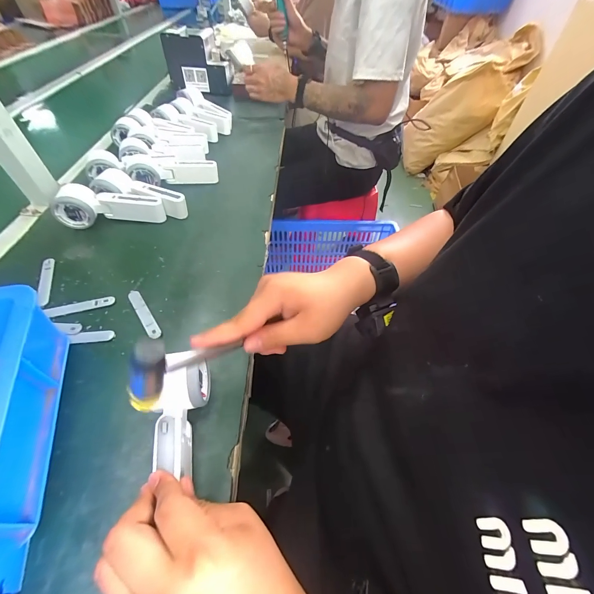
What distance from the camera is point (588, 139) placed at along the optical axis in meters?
0.192

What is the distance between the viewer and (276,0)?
777 millimetres

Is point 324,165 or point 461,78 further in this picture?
point 461,78

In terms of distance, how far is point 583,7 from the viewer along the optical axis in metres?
1.081

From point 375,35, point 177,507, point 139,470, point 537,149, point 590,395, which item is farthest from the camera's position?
point 375,35

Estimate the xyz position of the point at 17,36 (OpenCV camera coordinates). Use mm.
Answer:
(-1145, -1071, 1168)

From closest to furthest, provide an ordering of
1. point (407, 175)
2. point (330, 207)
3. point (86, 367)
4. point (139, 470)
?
point (139, 470), point (86, 367), point (330, 207), point (407, 175)

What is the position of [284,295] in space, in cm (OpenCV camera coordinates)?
(-1.2, -0.1, 26.7)

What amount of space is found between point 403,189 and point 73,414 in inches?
77.76

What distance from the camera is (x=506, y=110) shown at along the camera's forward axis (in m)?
1.567

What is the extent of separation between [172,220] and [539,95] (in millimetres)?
1748

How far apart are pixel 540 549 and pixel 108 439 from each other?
1.150ft

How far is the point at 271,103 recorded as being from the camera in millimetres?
834

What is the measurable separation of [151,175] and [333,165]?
614 mm

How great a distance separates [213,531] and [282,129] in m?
0.864

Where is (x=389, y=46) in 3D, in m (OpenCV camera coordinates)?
(0.218, -0.591, 0.672)

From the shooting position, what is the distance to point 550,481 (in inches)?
5.92

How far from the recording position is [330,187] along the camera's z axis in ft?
3.330

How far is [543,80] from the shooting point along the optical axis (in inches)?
50.28

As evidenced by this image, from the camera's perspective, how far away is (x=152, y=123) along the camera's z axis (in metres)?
0.659

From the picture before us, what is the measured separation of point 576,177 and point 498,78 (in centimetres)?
212.8

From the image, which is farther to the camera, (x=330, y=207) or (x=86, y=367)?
(x=330, y=207)

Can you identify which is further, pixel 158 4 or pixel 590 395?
pixel 158 4
